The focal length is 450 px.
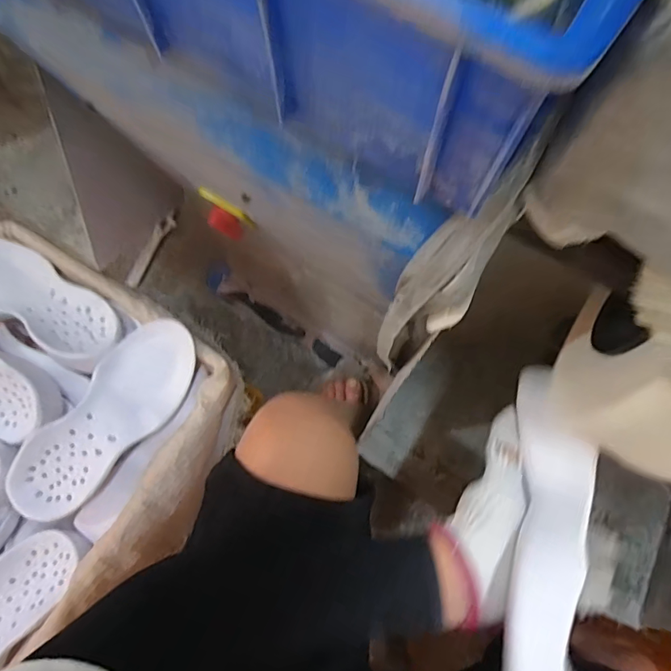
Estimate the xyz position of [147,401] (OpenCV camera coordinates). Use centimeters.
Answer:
(-27.3, 9.6, 64.2)

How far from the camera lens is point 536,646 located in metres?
0.26

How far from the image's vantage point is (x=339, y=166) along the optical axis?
0.29 m

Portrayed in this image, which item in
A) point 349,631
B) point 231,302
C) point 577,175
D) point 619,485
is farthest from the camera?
point 231,302

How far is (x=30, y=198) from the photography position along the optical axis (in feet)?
2.59

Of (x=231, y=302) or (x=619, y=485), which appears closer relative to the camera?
(x=619, y=485)

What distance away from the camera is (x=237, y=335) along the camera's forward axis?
3.596ft

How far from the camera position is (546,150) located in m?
0.20

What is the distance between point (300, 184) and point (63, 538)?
0.63 m

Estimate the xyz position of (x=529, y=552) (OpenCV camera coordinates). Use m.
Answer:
(0.125, 0.141, 0.290)

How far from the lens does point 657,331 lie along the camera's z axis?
0.21 meters

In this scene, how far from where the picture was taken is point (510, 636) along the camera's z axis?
0.27 metres

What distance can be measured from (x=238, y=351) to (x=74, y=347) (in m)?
0.47

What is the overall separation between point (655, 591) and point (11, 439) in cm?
88.4

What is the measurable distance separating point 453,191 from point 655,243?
87mm

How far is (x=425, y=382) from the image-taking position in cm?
63.3

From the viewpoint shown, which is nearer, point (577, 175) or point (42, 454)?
point (577, 175)

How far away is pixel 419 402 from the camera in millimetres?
630

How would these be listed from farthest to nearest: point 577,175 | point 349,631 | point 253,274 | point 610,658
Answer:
point 253,274 > point 610,658 > point 349,631 > point 577,175

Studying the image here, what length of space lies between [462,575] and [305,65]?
1.065ft

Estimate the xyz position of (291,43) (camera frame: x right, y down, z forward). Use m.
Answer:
(-0.019, -0.126, 0.199)

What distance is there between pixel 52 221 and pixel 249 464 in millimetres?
636

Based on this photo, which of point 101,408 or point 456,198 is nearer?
point 456,198
